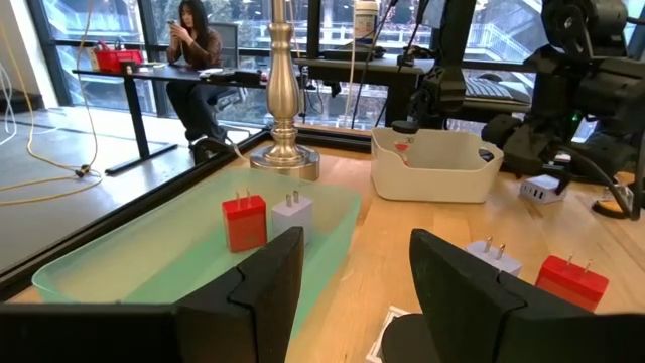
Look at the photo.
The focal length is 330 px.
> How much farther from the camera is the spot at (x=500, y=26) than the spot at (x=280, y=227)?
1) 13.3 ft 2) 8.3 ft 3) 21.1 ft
2) 8.3 ft
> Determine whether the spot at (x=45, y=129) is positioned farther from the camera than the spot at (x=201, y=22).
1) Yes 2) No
1) Yes
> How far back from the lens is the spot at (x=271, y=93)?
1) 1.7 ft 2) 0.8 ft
1) 1.7 ft
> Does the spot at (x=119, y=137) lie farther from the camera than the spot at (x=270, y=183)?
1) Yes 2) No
1) Yes
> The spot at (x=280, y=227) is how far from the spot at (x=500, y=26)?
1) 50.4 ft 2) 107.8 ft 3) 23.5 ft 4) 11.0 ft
4) 11.0 ft
